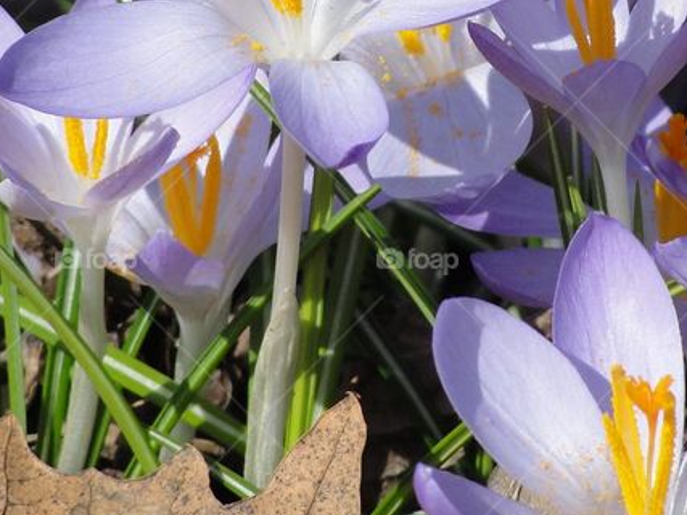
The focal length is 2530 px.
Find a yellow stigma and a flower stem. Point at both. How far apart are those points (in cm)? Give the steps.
Yellow stigma: at (637, 448), depth ≈ 23.8 cm
Flower stem: at (279, 327), depth ≈ 24.9 cm
Offset across the image ≈ 3.6 cm
Depth offset = 24.9 − 23.8 = 1.1 cm
Straight-line distance = √(offset across the image² + depth offset²) = √(3.6² + 1.1²) = 3.8 cm
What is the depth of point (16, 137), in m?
0.251
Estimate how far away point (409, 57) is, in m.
0.273
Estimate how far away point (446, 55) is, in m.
0.275
